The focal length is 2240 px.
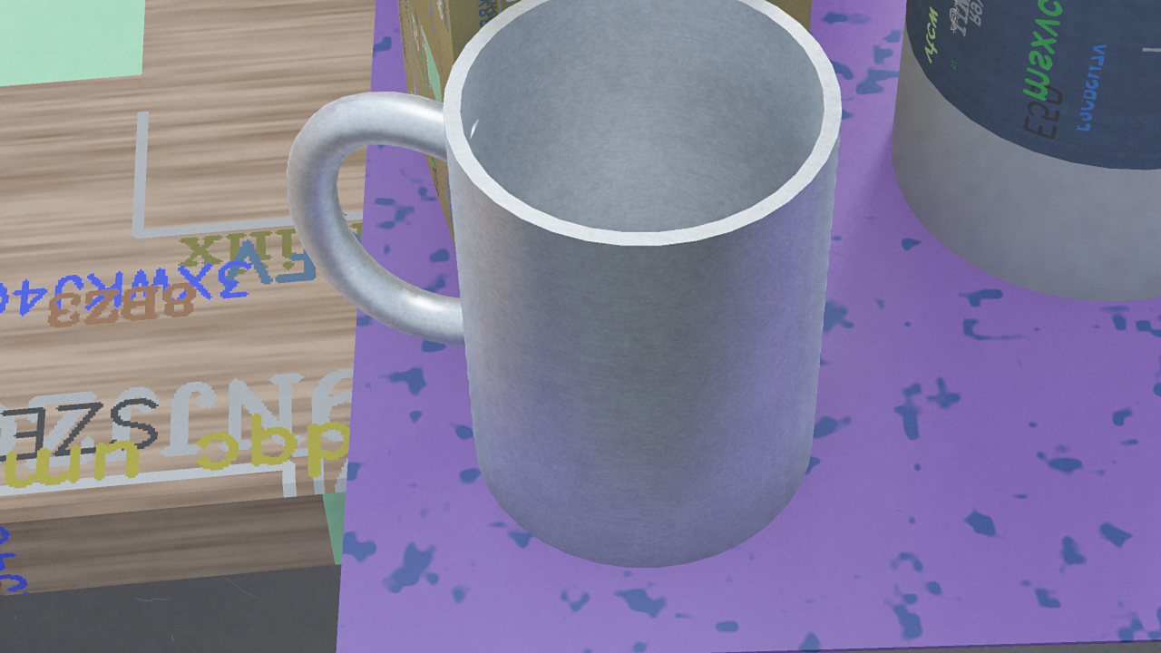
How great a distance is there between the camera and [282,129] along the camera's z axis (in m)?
0.526

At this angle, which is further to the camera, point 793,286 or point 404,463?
point 404,463

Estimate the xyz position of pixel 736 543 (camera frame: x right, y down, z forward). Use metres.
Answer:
(0.031, 0.043, 0.442)

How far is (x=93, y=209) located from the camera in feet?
1.672

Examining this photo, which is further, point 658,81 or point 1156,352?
point 1156,352

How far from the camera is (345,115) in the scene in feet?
1.356

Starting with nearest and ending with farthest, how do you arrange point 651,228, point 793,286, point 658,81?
point 793,286, point 658,81, point 651,228

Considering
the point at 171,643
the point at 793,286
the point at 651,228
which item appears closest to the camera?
the point at 793,286

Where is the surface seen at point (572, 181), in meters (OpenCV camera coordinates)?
(-0.002, -0.029, 0.449)

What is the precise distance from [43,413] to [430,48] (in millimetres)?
112

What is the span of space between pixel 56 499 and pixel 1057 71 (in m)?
0.218

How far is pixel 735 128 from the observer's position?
0.434 m

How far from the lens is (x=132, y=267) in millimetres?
498

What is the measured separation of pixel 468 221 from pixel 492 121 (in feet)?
0.108

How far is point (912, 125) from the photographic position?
1.603ft

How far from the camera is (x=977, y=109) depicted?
0.460m

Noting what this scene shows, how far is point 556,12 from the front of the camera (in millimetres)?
414

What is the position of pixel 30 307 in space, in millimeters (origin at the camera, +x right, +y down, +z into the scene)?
(-120, -4, 490)

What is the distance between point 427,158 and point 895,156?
0.349ft

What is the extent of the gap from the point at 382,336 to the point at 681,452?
3.69 inches

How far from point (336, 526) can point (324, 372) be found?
0.034m

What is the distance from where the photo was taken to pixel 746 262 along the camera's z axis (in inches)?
14.96
